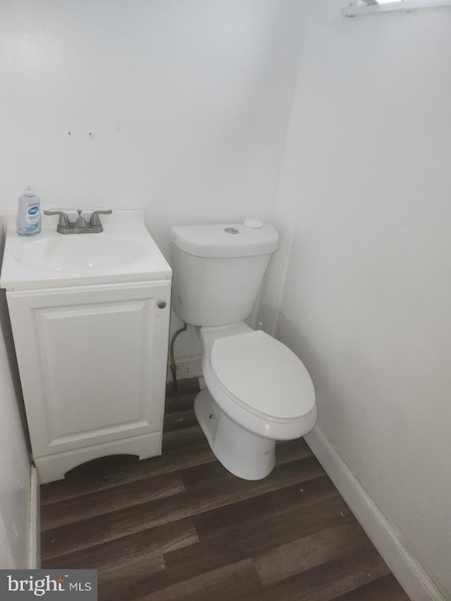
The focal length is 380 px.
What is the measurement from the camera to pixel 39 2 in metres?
1.10

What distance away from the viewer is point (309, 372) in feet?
5.28

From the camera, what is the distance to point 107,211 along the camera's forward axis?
1.39 meters

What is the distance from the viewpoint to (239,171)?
1.57 metres

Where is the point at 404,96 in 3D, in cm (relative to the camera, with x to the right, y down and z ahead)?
(49, -56, 104)

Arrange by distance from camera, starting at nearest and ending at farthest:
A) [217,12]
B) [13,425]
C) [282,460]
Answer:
[13,425], [217,12], [282,460]

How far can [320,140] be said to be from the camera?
139 cm

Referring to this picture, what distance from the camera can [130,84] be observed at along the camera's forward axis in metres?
1.28

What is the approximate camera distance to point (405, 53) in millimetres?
1024

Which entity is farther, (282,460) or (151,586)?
(282,460)

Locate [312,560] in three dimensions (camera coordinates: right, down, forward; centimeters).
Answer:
(28, 84, 124)

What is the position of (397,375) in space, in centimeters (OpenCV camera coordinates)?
(52, 23, 116)

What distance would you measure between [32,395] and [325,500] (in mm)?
1100

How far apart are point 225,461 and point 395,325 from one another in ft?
2.74

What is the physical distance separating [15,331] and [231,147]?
3.34 ft

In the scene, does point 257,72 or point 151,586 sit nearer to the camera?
point 151,586

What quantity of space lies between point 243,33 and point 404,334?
3.79 feet

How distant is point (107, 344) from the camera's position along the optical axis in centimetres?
119

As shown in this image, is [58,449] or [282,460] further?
[282,460]

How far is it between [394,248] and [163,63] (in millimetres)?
973

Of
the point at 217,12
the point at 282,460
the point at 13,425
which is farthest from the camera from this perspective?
the point at 282,460

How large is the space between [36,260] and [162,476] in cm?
91

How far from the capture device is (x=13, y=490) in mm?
968
